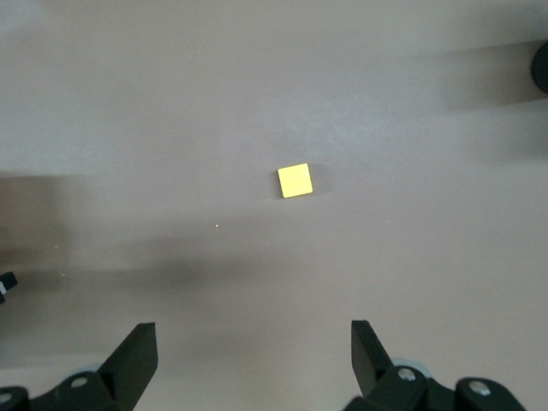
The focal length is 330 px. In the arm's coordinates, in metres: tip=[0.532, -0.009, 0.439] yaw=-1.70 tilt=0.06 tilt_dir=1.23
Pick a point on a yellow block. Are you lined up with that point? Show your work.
Yellow block: pixel (295, 181)
Spot straight below the gripper: (281, 214)
Error right in the picture ≈ 0.026 m
Error up in the picture ≈ 0.060 m
Picture right, in the arm's axes = (cos(yaw), sin(yaw)) = (cos(-1.70), sin(-1.70)) = (-0.129, -0.992)
Picture up, in the arm's axes = (-sin(yaw), cos(yaw)) = (0.992, -0.129)
Move = error right · picture right + error up · picture up = 0.026 · (-0.129, -0.992) + 0.060 · (0.992, -0.129) = (0.056, -0.034) m
Target = tip + move = (0.532, -0.009) + (0.056, -0.034) = (0.588, -0.043) m
Length of the move = √(0.056² + (-0.034)²) = 0.066 m
Lined up (within 0.02 m)? 0.066 ≥ 0.02, so no
